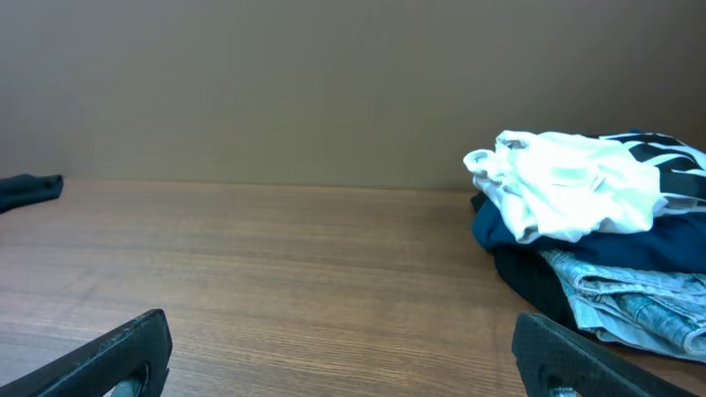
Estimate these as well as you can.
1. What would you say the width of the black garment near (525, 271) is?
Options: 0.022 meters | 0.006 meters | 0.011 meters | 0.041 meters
0.041 meters
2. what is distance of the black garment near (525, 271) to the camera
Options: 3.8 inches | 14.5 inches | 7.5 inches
14.5 inches
